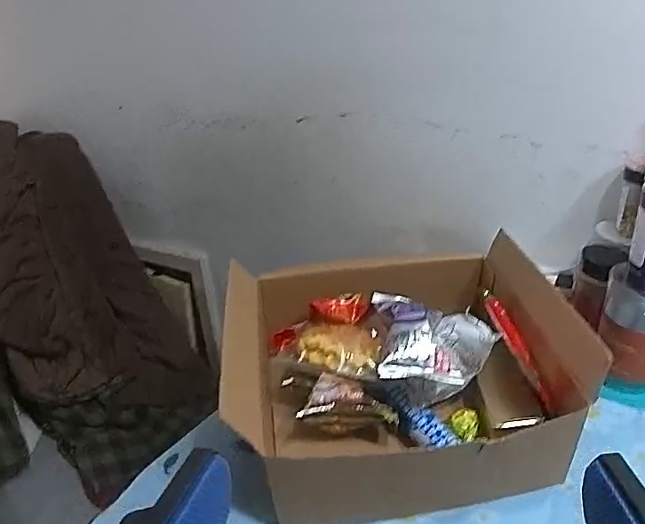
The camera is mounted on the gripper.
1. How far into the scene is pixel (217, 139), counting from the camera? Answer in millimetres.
900
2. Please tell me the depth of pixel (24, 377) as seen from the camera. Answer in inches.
28.1
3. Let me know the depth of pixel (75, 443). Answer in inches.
30.5
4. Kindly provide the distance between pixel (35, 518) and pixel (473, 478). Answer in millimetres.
651
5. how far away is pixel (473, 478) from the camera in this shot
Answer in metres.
0.353
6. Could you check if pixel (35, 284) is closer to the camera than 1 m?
yes
